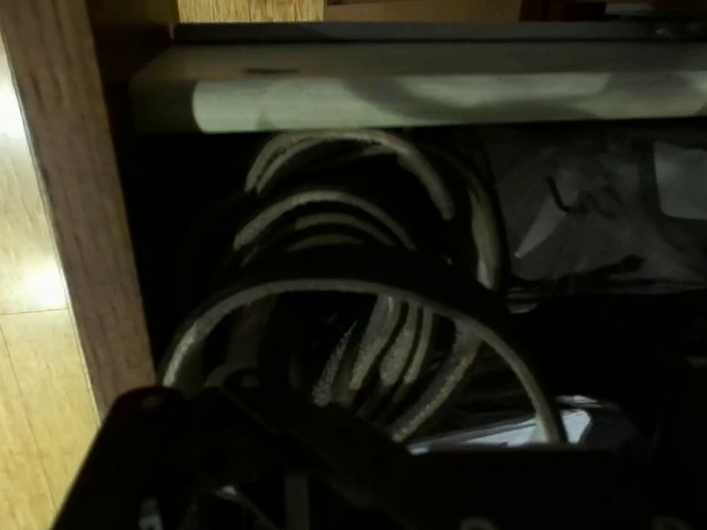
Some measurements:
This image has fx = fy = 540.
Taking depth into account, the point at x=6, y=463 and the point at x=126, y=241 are 148.2 cm apart.
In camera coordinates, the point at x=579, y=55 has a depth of 19.7 cm.
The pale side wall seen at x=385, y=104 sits 13.7 cm from the camera.
